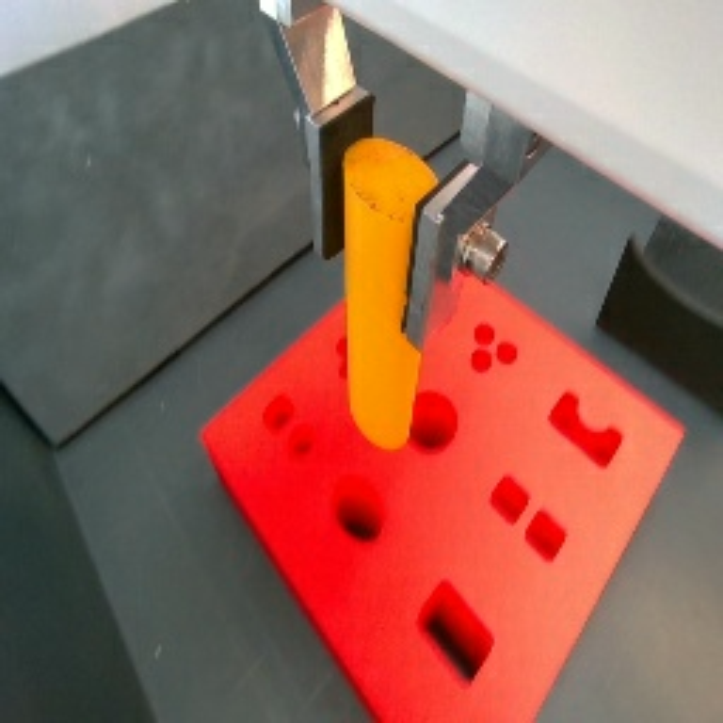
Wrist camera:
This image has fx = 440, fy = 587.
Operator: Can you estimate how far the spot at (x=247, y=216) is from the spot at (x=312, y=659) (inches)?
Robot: roughly 12.0 in
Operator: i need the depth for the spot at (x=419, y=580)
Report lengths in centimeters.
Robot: roughly 24.8 cm
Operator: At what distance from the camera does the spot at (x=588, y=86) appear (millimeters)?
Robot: roughly 60 mm
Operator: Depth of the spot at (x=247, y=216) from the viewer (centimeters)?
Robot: roughly 43.3 cm
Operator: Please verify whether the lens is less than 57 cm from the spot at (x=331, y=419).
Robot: yes
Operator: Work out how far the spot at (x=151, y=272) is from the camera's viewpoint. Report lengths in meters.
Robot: roughly 0.392 m
